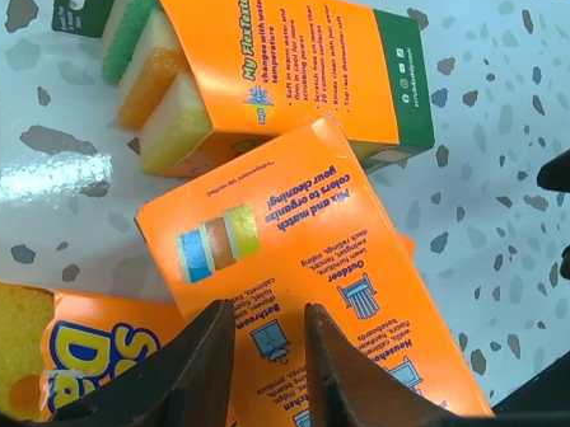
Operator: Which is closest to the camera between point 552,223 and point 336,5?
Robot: point 336,5
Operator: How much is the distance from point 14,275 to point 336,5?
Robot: 18 cm
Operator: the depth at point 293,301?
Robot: 16 cm
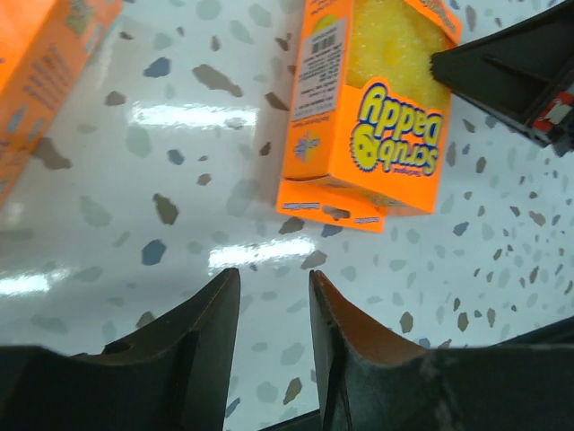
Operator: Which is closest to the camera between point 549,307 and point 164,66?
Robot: point 164,66
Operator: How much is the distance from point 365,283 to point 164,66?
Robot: 20 cm
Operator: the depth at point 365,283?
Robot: 27 cm
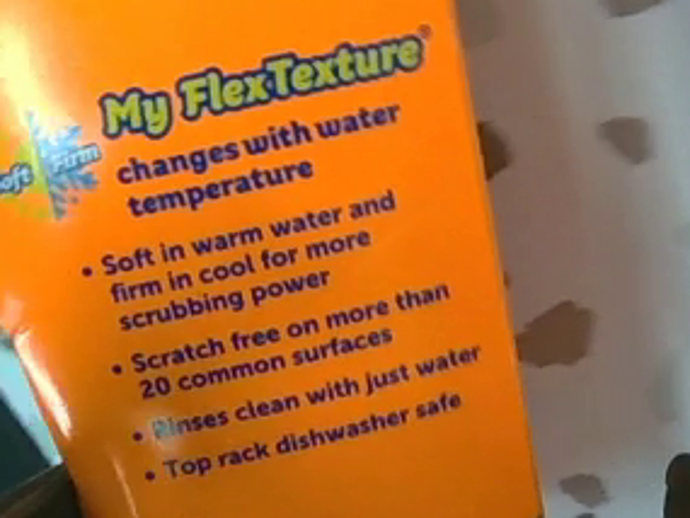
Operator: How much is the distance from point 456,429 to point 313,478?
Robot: 2 cm
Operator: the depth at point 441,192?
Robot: 12 cm
